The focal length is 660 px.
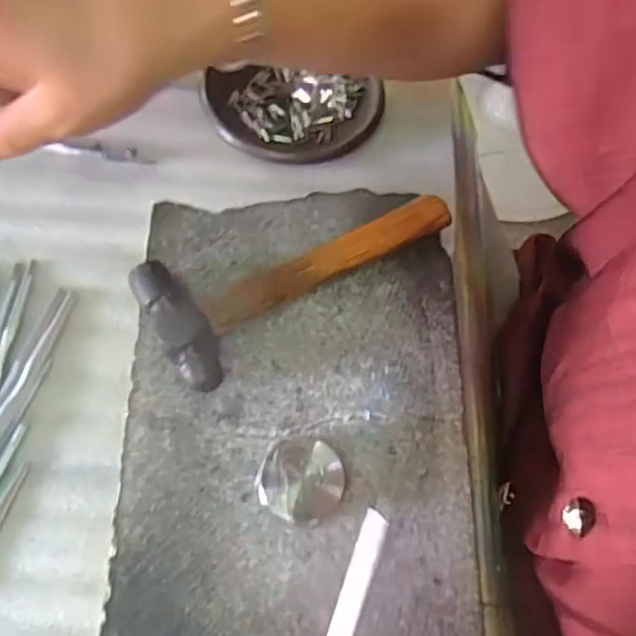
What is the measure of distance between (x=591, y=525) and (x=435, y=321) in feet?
0.38

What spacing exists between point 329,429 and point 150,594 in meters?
0.10

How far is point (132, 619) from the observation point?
255mm

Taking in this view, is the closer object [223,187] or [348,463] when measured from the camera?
[348,463]

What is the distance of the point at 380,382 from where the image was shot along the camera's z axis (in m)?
0.30

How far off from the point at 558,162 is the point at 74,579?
1.039 ft

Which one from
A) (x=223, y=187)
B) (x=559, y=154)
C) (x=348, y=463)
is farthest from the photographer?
(x=223, y=187)

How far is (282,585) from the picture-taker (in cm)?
26.4

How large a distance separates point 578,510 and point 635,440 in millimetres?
34

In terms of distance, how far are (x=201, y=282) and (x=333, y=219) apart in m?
0.07

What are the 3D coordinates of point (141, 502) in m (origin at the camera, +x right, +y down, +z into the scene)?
(-0.073, 0.076, 0.272)

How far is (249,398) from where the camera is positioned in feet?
0.97

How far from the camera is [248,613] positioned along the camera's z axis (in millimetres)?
259

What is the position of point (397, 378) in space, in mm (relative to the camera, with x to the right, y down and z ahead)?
(37, 28, 307)

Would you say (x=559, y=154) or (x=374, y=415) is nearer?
(x=374, y=415)

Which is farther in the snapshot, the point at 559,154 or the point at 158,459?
the point at 559,154

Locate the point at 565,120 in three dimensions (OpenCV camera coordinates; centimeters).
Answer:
(12.3, -9.8, 32.9)

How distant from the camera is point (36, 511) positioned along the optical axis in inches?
12.53

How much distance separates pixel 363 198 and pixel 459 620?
7.99 inches

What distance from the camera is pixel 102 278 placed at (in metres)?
0.37

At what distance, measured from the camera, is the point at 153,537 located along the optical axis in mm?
267

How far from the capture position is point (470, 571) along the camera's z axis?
275 mm

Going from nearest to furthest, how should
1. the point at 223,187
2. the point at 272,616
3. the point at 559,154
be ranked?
the point at 272,616, the point at 559,154, the point at 223,187
